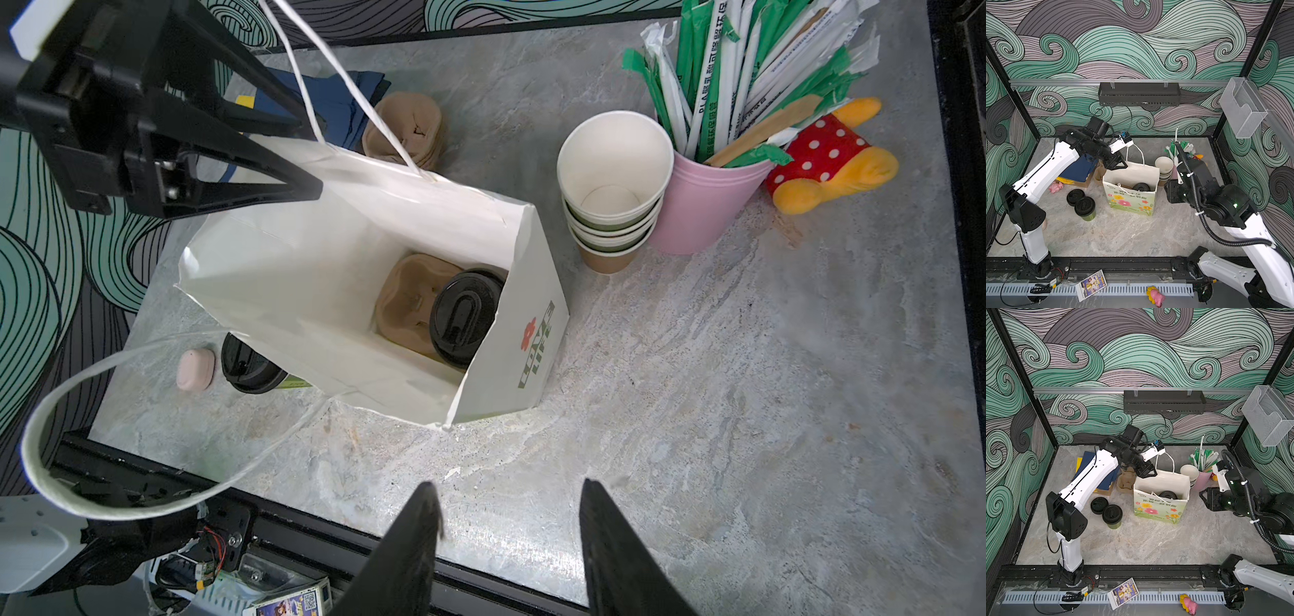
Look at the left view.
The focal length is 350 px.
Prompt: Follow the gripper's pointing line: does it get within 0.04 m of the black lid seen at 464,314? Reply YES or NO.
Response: NO

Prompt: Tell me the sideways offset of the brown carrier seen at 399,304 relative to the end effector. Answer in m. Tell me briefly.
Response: Roughly 0.115 m left.

